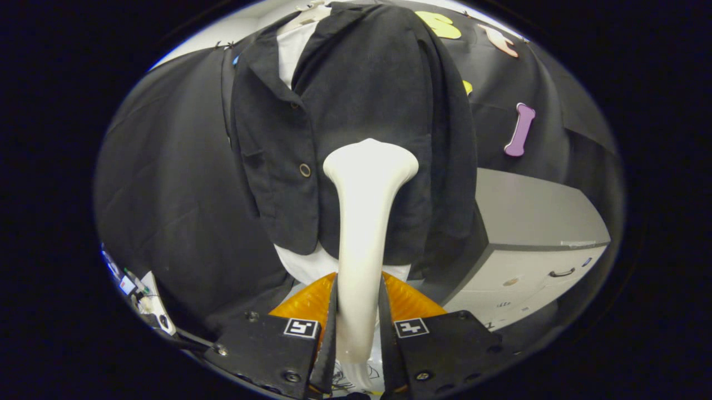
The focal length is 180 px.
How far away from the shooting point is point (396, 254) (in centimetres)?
27.7

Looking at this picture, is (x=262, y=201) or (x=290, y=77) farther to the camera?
(x=262, y=201)

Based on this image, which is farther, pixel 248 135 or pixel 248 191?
pixel 248 191

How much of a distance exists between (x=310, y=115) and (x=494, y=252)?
13.70 inches

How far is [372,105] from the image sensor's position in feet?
0.630

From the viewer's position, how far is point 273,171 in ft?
0.903

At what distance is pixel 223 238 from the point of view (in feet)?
2.653

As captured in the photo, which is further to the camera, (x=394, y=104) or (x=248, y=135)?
(x=248, y=135)

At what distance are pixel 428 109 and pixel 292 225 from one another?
30.6cm

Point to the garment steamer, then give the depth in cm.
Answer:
[364, 221], 13.4 cm

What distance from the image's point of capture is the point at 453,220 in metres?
0.259

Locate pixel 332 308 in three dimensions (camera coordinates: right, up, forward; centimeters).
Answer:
(-1.7, -7.3, 8.8)

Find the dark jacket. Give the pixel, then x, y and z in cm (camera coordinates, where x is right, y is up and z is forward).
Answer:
(356, 111), at (-0.6, 13.5, 20.2)

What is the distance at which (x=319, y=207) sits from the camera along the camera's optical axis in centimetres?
28.7

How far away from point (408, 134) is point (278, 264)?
143.0 centimetres

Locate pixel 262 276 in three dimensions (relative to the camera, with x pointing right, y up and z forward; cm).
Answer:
(-76.6, -66.2, 112.6)

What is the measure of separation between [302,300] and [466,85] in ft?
2.508

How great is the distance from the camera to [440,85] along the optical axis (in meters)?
0.175

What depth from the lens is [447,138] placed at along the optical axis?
21.9cm
